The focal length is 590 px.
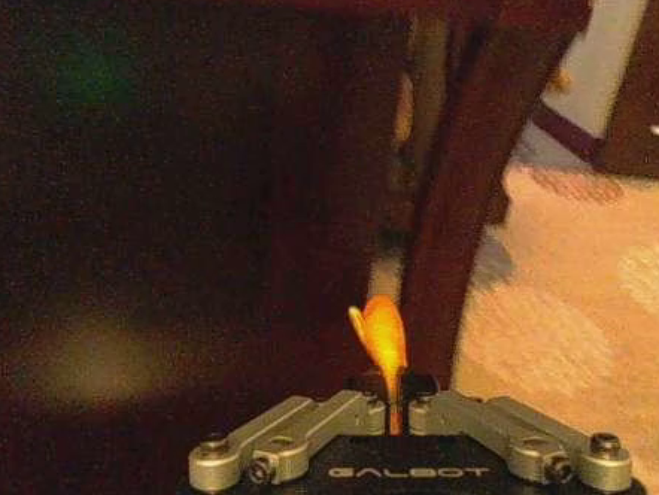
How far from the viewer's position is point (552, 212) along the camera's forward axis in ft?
6.395

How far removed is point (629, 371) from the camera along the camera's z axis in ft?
4.214

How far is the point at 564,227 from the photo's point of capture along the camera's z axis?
1.858 m

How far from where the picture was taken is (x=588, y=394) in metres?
1.228

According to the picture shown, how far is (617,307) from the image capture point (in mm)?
1495

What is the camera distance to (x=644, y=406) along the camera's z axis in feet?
3.926

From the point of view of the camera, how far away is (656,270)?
1.651 meters

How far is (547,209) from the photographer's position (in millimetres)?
1960

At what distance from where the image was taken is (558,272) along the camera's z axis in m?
1.628
